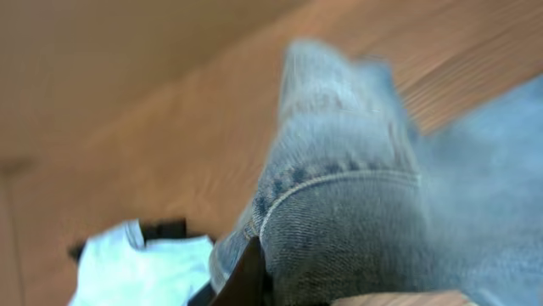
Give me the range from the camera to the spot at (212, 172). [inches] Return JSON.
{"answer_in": 21.6}
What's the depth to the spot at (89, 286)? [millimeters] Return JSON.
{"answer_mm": 440}
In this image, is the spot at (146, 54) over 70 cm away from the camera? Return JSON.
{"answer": false}
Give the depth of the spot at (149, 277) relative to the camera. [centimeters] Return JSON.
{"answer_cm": 44.6}
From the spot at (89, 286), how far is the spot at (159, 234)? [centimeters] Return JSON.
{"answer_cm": 12.9}
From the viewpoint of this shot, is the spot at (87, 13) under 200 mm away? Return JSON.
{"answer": false}
